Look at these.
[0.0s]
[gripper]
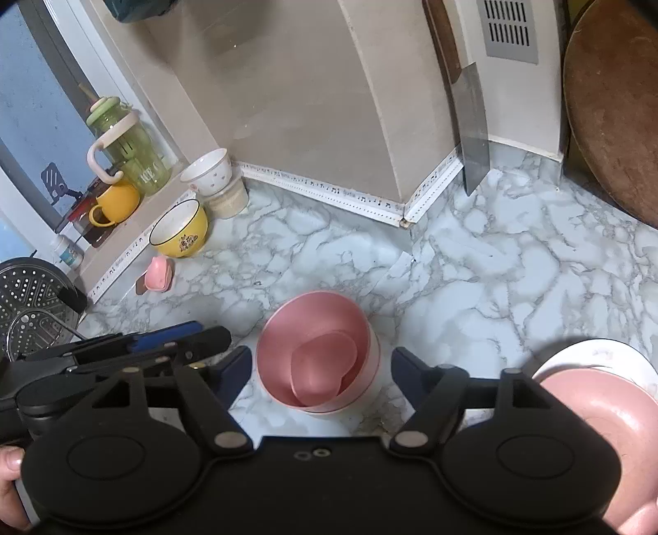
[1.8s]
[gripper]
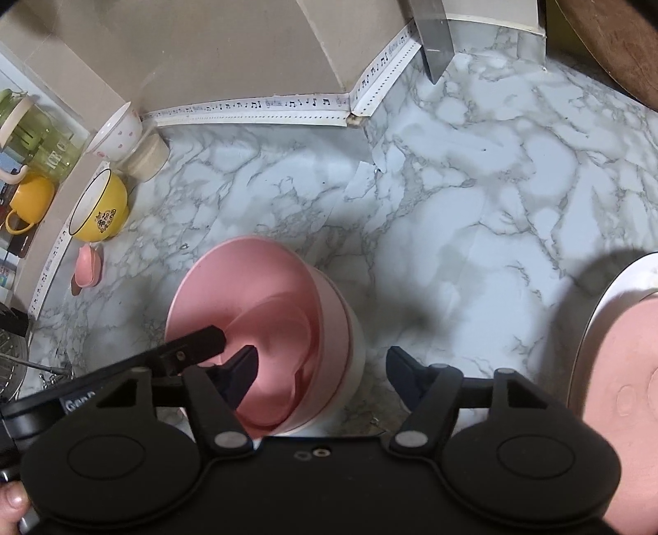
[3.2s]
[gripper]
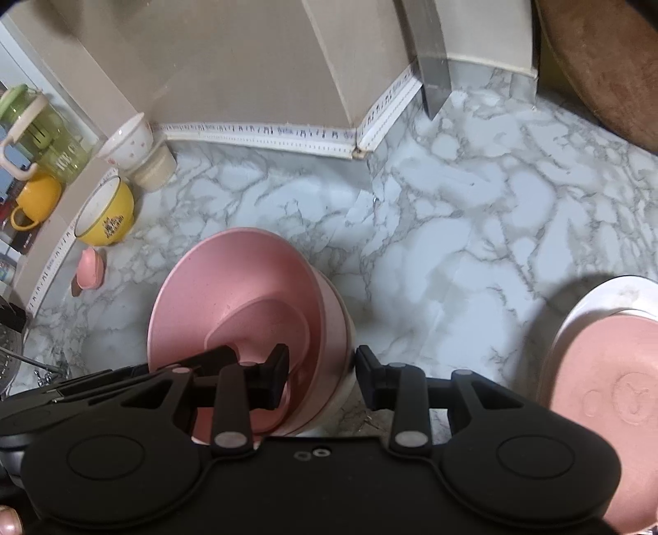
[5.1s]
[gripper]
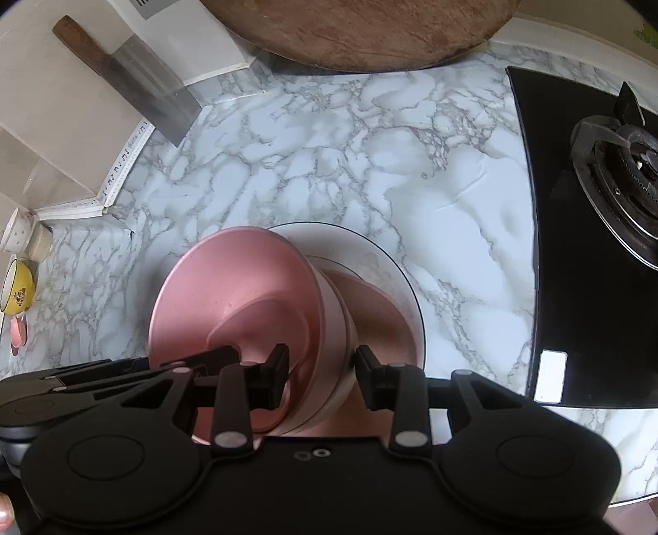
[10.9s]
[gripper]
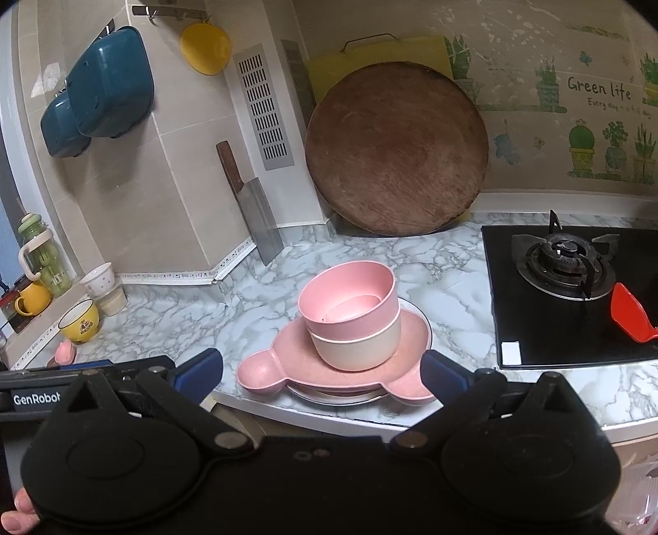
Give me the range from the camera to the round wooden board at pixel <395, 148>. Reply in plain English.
Around 55 centimeters.

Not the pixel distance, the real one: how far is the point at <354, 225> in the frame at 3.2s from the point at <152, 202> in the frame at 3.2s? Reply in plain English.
Just about 38 centimeters.

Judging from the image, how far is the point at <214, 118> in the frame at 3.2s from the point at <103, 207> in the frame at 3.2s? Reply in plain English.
Straight line: 29 centimeters.

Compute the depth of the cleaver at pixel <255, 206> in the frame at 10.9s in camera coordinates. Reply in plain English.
67 centimeters, roughly.

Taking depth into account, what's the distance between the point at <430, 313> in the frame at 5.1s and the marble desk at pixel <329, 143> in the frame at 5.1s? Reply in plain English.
21 centimeters or so.

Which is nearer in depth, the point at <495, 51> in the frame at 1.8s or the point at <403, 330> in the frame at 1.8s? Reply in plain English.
It looks like the point at <403, 330> in the frame at 1.8s is nearer.

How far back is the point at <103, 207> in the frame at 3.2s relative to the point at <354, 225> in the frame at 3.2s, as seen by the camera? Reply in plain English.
Roughly 15 centimeters.

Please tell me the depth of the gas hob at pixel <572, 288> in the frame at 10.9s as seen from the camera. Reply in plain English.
The depth is 36 centimeters.

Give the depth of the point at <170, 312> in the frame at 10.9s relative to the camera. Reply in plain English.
63 centimeters.

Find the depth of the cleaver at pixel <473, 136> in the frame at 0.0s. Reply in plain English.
Around 37 centimeters.

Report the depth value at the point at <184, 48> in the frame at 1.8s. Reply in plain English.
Roughly 23 centimeters from the viewpoint.

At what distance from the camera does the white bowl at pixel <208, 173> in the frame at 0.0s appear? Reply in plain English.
That's 52 centimeters.

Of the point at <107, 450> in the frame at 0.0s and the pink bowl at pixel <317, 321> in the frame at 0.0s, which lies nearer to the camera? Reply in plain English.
The point at <107, 450> in the frame at 0.0s is closer.

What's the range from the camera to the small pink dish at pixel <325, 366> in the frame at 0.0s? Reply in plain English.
Depth: 28 centimeters.

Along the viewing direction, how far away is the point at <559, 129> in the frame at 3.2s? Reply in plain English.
It's about 27 centimeters away.

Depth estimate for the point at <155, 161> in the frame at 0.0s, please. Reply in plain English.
The point at <155, 161> in the frame at 0.0s sits about 55 centimeters away.

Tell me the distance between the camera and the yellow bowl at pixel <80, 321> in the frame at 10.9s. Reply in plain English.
Around 57 centimeters.

